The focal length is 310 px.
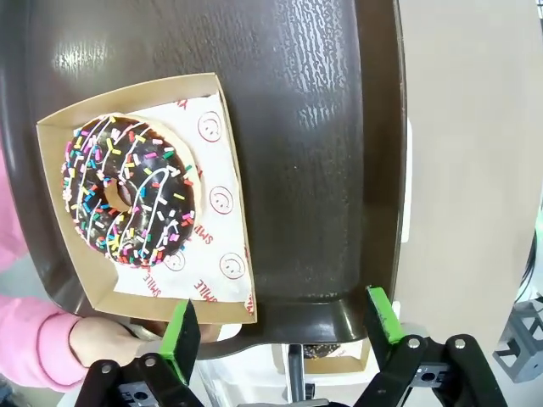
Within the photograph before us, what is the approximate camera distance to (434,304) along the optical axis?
0.423 meters

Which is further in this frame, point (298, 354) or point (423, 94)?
point (423, 94)

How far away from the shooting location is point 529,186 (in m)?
0.342

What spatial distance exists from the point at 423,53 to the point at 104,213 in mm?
372

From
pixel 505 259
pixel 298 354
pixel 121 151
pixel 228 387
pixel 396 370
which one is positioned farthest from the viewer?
pixel 228 387

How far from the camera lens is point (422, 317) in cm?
43.3

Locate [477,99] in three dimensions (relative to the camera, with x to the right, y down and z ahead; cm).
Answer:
(26.7, -14.0, 31.7)

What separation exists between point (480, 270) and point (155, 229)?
46.4cm

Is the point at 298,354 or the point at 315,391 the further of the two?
the point at 315,391

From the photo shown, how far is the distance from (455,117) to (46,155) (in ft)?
1.394

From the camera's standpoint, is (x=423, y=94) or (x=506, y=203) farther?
(x=506, y=203)

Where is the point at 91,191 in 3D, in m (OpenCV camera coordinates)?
(-0.106, -0.010, 0.159)

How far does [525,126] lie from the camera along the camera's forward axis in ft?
1.036

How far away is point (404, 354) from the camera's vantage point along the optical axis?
0.086 metres

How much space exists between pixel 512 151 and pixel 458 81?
0.131m

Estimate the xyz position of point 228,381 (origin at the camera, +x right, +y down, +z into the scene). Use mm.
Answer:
(-77, 317, 494)

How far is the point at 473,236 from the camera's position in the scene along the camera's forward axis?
1.245ft

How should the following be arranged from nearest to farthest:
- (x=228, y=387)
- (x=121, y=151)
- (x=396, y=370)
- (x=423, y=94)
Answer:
(x=396, y=370)
(x=121, y=151)
(x=423, y=94)
(x=228, y=387)

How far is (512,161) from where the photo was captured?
33.6cm

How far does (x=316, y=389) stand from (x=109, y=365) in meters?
0.542

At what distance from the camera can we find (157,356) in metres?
0.090

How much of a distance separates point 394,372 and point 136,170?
0.149 metres

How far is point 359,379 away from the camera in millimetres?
455
